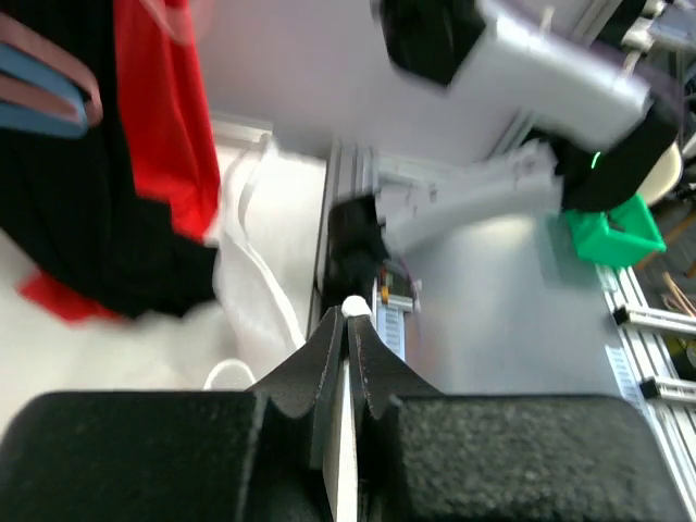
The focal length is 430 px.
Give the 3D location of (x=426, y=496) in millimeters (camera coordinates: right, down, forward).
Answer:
(5, 16, 31)

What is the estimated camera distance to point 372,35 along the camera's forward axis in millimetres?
613

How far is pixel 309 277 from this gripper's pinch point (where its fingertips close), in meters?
0.46

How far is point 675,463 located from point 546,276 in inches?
12.25

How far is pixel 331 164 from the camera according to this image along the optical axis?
2.455ft

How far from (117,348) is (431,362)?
384 millimetres

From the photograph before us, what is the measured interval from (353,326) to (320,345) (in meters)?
0.02

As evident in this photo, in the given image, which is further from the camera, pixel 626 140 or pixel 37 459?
pixel 626 140

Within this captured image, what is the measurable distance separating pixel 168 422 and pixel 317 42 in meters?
0.69

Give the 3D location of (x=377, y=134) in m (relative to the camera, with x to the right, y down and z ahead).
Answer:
(0.048, -0.239, 0.763)

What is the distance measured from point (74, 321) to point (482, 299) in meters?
0.54

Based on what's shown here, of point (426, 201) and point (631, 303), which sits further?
point (631, 303)

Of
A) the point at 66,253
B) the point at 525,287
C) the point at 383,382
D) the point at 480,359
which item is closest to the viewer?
the point at 383,382

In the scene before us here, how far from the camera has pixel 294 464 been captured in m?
0.05

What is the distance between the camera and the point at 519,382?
586 mm

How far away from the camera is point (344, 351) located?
125 millimetres

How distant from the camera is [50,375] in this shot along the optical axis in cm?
44.0

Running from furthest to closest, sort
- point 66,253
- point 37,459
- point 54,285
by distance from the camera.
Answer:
point 54,285
point 66,253
point 37,459

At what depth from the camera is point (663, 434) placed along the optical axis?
0.60 meters

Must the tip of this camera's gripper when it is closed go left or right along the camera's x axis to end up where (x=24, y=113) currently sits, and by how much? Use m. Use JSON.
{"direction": "left", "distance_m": 0.204}

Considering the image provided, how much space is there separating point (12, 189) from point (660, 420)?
860 mm

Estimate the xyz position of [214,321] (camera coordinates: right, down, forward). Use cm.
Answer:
(-16.7, 6.6, 52.4)

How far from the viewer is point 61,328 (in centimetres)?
47.1

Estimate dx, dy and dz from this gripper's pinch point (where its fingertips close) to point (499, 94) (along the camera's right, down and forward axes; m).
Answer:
(0.124, -0.159, 0.198)

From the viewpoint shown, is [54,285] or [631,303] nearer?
[54,285]

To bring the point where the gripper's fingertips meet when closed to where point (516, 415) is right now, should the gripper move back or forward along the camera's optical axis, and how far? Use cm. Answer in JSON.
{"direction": "back", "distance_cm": 11.7}

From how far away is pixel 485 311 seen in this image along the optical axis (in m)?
0.64
